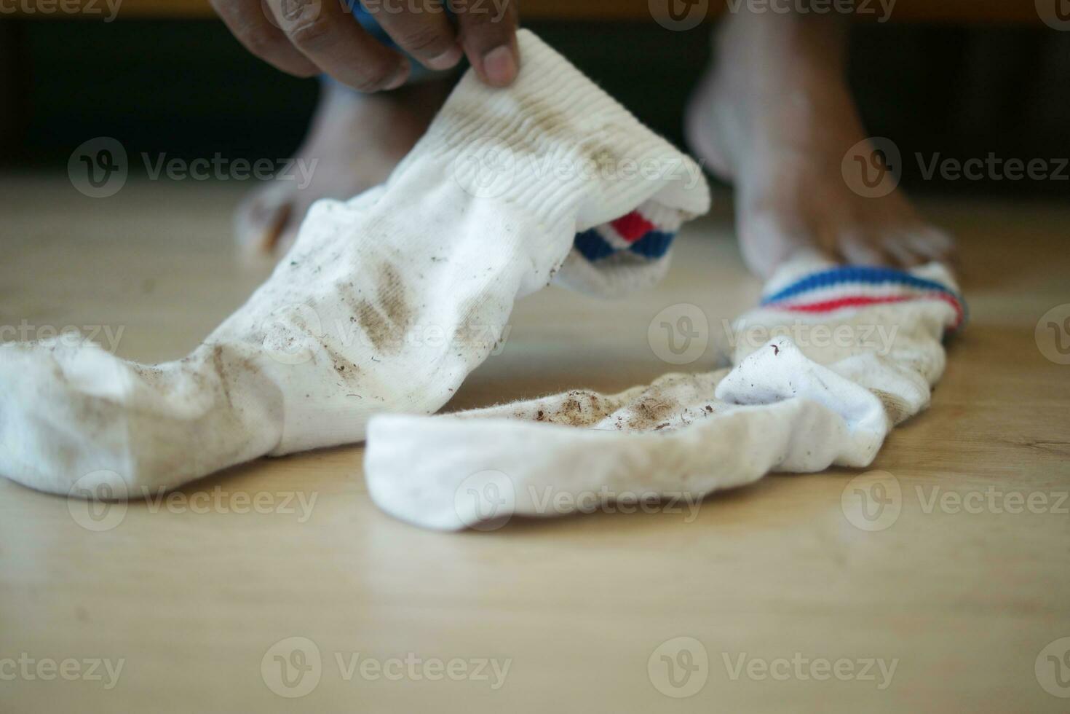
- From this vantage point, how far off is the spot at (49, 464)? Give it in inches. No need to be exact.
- I'd say 25 in.
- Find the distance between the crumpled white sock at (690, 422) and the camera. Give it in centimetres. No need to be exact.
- I'd say 68 cm.
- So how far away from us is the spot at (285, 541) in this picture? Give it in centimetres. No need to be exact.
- The camera is 61 cm from the spot at (285, 541).
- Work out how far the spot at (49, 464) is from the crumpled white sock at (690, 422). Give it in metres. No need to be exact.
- I get 0.28 m.
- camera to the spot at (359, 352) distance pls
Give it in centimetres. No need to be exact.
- That's 69 cm.
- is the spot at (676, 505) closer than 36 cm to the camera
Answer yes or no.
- no
